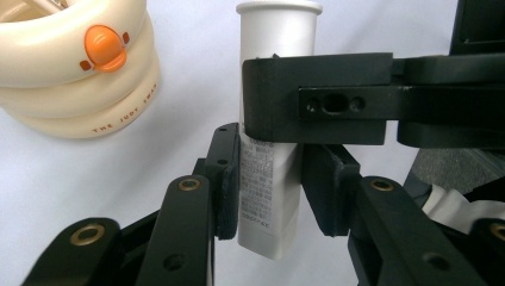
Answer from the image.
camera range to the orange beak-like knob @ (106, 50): 11 centimetres
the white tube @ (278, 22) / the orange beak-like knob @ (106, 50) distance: 8 centimetres
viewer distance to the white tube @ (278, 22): 8 centimetres
